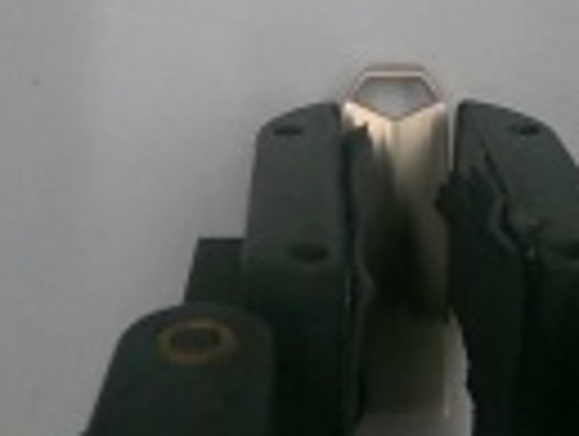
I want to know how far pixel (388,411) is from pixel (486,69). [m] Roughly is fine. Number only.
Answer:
0.04
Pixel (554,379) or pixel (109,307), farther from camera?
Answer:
pixel (109,307)
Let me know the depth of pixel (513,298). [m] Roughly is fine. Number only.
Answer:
0.07
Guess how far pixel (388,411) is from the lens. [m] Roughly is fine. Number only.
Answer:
0.10
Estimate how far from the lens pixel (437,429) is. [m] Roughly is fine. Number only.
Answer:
0.10
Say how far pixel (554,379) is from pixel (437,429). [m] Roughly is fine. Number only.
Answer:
0.03
